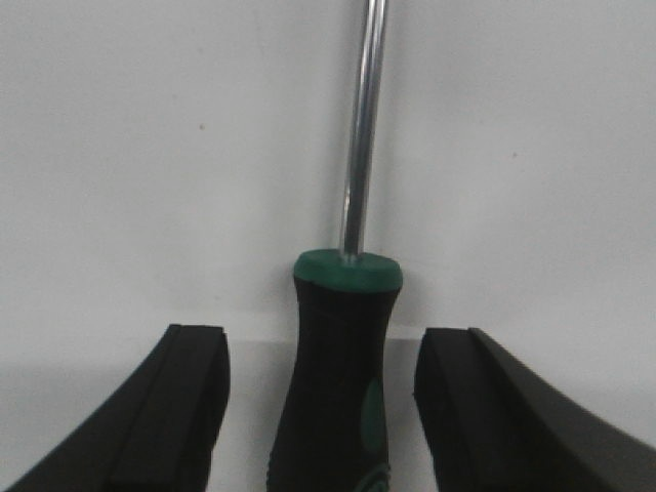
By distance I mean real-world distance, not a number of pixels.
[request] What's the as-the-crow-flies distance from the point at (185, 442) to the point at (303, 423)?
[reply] around 5.9 centimetres
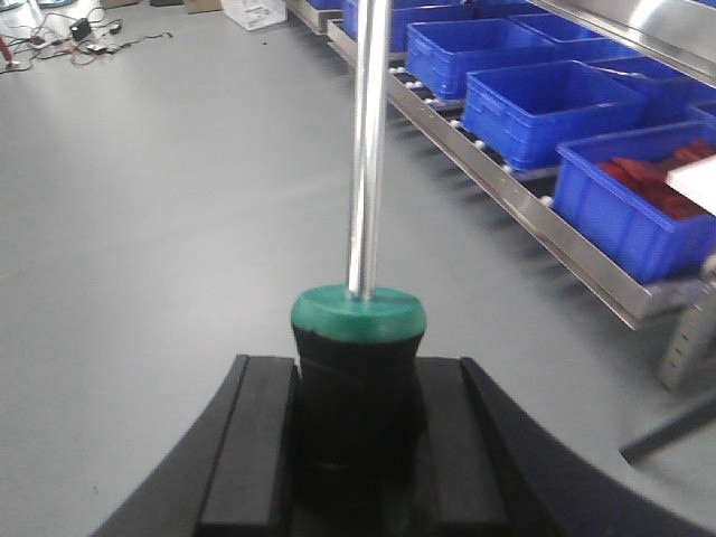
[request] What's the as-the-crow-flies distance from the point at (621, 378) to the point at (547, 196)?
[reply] around 50.0 centimetres
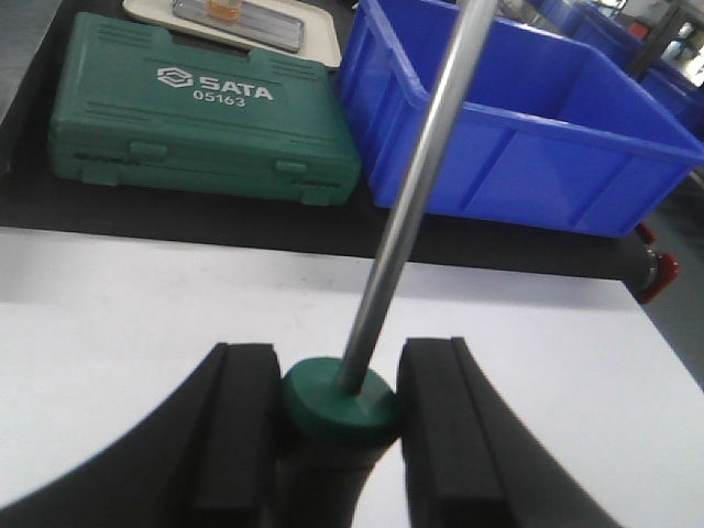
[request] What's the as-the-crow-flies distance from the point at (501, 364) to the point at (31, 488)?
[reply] around 49.0 centimetres
